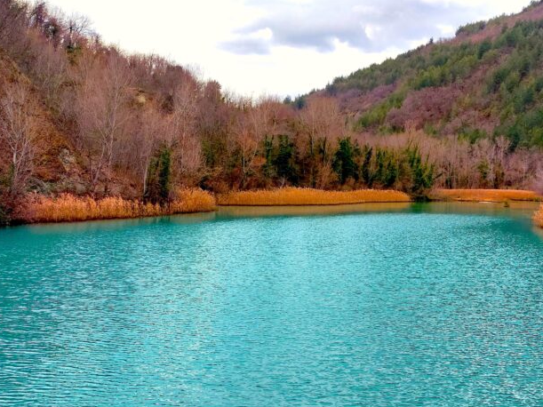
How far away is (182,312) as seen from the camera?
16.4m

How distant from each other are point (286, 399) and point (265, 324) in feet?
16.1

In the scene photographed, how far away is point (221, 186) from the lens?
200ft

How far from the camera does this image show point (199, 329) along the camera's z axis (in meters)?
14.6

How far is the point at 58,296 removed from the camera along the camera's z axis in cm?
1831

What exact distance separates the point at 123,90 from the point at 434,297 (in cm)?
3922

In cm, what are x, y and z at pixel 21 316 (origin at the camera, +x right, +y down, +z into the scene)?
(-592, 271, 1587)

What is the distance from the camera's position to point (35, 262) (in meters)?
24.3

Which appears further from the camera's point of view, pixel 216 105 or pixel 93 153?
pixel 216 105

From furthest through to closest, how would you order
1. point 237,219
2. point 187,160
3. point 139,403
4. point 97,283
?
point 187,160 > point 237,219 > point 97,283 > point 139,403

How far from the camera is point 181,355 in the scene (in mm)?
12650

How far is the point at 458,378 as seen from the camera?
10.9m

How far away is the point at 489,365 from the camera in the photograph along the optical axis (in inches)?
455

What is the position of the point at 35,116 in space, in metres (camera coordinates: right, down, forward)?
(-18.58, -6.88, 52.72)

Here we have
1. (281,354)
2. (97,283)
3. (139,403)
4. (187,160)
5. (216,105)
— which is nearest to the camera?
(139,403)

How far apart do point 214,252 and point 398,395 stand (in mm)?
18077

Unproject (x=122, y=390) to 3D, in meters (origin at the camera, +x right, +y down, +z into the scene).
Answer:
(-2.42, 3.06, 10.70)

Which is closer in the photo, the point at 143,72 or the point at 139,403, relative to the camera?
the point at 139,403

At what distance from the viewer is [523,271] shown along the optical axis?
22209mm

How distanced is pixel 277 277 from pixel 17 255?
37.1ft

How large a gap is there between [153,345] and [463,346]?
638cm

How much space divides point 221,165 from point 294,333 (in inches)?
1949
